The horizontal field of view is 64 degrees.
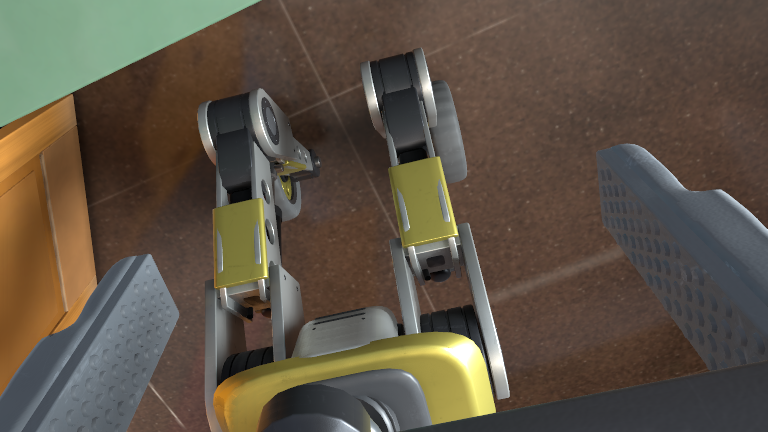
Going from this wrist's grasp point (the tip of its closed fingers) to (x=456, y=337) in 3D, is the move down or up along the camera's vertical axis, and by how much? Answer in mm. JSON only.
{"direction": "down", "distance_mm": 119}

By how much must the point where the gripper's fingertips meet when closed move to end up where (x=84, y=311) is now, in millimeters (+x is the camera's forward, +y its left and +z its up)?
(-19, 64, -16)

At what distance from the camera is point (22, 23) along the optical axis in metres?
0.470

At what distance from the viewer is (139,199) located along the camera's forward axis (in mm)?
1419

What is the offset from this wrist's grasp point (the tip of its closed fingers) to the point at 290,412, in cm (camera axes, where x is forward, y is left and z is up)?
(29.9, 6.7, -14.0)

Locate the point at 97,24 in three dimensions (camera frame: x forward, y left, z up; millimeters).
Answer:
(472, 222, 148)

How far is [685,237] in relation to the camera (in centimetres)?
10.5

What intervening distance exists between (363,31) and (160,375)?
1.071m

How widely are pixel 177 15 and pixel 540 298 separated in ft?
4.231

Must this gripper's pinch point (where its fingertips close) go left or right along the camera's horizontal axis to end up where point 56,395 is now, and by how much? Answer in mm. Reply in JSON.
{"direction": "left", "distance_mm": 56}

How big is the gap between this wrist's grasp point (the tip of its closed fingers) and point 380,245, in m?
1.338

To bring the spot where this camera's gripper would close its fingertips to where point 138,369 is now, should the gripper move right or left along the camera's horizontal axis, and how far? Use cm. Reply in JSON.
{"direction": "left", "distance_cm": 5.2}

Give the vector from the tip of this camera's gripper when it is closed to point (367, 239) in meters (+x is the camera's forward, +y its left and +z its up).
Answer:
(1.328, 0.038, -0.052)

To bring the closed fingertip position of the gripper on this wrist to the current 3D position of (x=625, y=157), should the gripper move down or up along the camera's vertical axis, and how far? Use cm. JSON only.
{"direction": "up", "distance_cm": 1.8}

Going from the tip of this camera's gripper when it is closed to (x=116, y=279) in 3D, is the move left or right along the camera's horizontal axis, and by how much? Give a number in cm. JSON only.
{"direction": "left", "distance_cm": 6.0}

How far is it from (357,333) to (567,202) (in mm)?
935

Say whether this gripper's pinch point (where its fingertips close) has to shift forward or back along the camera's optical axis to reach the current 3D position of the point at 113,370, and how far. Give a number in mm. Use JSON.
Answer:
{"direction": "back", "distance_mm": 27}

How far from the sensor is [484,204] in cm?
144.4

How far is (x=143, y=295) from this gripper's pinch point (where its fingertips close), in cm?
5.7

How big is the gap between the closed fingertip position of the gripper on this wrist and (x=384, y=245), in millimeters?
1338
